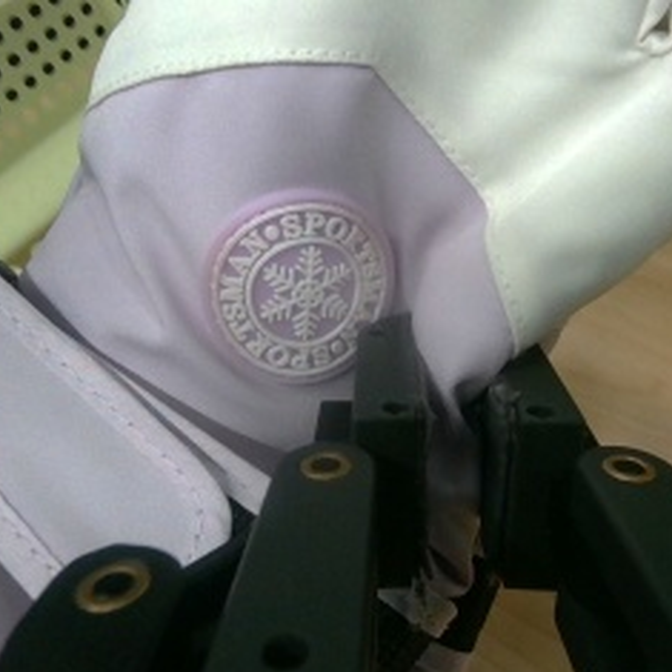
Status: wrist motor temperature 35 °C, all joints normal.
Find the true width of the round snowflake badge at (301,290). I need it in cm.

2.1

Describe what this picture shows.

A black gripper is at a lavender and white padded fabric item with a round snowflake badge reading SPORTSMAN, with a green perforated plastic surface and a wood-look surface behind it.

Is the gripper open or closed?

The gripper is partly open, with some material in the gap between its jaws.

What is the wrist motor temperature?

The wrist motor temperature is 35 °C.

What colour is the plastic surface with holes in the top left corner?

It is a light yellowish green.

